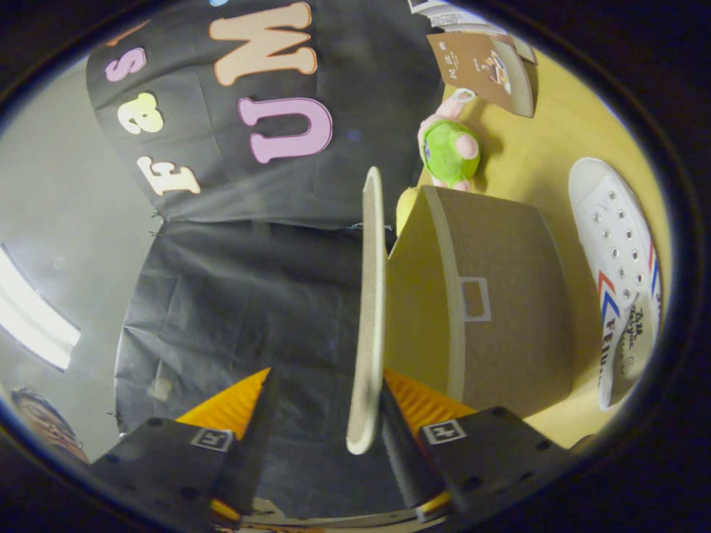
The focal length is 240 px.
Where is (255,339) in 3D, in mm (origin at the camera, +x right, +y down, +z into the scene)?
(-351, 300, 780)

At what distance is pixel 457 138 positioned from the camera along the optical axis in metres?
0.30

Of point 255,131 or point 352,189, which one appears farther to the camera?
point 352,189

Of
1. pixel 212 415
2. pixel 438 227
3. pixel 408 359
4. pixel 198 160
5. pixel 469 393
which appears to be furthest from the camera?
pixel 198 160

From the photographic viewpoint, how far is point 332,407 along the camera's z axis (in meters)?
0.67

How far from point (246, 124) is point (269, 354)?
93.7cm

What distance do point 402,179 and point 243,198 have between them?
67.9 centimetres

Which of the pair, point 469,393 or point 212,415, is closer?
point 212,415

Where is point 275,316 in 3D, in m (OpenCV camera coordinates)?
(-0.286, 0.208, 0.830)

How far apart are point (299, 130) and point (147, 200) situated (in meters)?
1.06

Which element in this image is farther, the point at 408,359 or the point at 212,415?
the point at 408,359

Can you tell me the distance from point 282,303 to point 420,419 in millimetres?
837

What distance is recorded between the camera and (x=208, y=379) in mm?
682

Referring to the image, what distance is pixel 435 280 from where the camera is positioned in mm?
390

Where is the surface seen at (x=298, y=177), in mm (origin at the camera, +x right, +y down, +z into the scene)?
(-208, -398, 864)

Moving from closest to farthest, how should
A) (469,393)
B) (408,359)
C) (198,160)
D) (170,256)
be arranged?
(469,393), (408,359), (198,160), (170,256)

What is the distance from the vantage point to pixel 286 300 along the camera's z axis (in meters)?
0.86

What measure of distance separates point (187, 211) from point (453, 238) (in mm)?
1298

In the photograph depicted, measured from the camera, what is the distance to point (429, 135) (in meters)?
0.34

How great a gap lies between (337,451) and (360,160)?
1.16 metres

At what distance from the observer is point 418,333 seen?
34.3cm

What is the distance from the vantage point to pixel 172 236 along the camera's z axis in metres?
1.01

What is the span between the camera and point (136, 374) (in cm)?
62.5
